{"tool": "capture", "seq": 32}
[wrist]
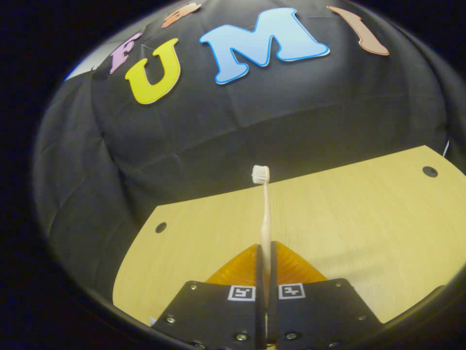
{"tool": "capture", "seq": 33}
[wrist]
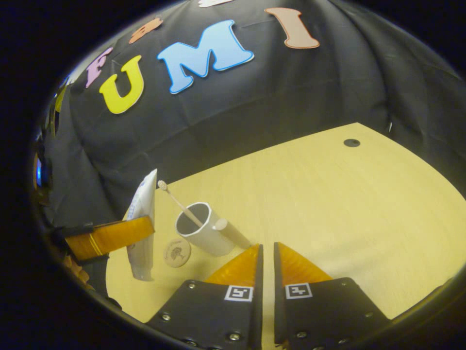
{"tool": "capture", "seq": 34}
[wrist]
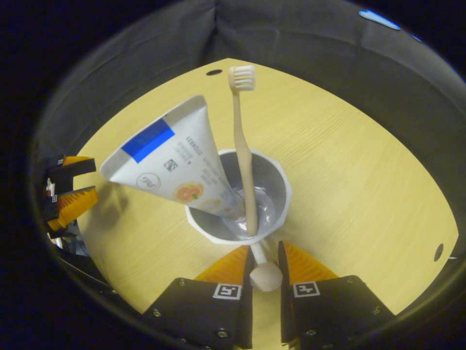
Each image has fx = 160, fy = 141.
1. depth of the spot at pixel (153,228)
That's 0.225 m.
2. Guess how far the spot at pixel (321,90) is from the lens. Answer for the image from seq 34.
I'd say 0.320 m.
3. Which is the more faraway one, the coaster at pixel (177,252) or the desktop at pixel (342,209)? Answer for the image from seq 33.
It's the coaster.
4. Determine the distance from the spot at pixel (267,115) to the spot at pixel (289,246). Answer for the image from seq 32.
Best guess: 0.368 m.
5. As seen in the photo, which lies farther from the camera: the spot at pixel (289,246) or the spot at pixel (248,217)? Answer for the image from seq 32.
The spot at pixel (248,217).
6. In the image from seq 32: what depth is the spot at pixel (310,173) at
It's 0.432 m away.
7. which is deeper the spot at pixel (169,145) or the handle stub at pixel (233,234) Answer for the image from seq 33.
The spot at pixel (169,145) is farther.
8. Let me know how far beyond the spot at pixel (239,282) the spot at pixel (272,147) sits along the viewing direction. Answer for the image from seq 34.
Close to 0.175 m.
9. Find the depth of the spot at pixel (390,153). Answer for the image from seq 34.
The spot at pixel (390,153) sits about 0.191 m away.
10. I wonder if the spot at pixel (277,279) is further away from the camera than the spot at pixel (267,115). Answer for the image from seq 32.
No
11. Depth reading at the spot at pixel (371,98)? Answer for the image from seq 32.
Around 0.259 m.
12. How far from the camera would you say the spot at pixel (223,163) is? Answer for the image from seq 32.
Around 0.513 m.
